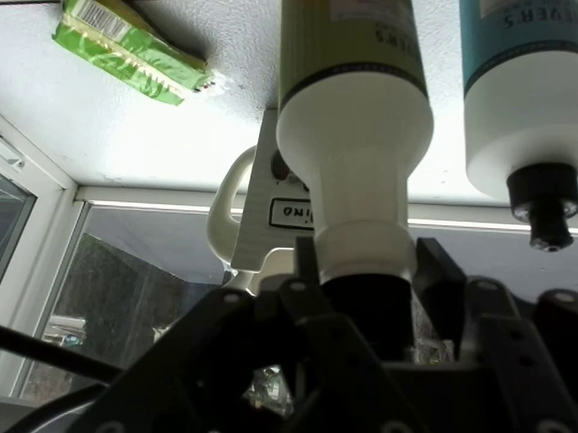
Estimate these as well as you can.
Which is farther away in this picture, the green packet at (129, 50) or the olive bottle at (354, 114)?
the green packet
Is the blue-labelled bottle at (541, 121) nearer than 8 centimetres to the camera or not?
nope
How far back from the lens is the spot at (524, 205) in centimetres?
19.1 centimetres
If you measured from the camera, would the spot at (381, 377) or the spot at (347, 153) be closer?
the spot at (381, 377)
